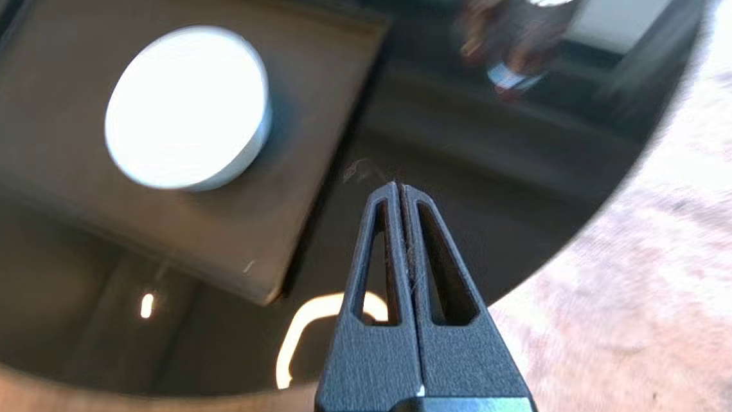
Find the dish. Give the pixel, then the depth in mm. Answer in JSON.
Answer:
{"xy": [188, 107], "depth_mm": 346}

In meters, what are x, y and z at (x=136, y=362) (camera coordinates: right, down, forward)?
(-0.177, 0.121, 0.315)

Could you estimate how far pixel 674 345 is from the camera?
66.3 cm

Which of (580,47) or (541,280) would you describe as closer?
(580,47)

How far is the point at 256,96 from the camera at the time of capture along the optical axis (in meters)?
0.33

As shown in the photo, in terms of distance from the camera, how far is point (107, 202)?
0.35 meters

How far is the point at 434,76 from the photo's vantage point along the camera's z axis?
0.35 meters

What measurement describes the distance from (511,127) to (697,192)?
24.11 inches

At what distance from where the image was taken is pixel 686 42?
0.33 meters

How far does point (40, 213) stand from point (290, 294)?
0.788 feet

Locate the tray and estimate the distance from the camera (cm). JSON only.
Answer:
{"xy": [314, 107], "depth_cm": 35.1}

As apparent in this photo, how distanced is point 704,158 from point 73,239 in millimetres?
945

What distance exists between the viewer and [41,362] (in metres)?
0.32

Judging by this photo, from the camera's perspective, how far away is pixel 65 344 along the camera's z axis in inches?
12.83

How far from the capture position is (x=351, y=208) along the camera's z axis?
32.8 centimetres

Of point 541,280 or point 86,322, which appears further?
point 541,280

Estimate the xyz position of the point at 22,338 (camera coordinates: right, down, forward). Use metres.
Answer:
(-0.278, 0.107, 0.330)

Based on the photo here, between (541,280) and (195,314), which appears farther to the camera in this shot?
(541,280)

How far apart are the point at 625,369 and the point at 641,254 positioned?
0.19 meters
